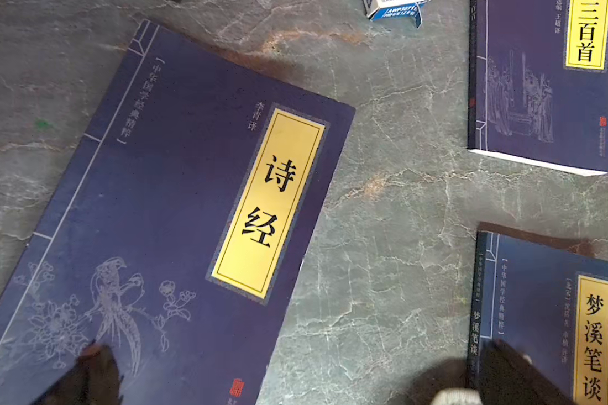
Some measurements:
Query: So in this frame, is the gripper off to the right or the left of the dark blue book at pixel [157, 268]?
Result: right
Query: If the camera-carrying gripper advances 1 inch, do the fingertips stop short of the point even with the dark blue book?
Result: yes
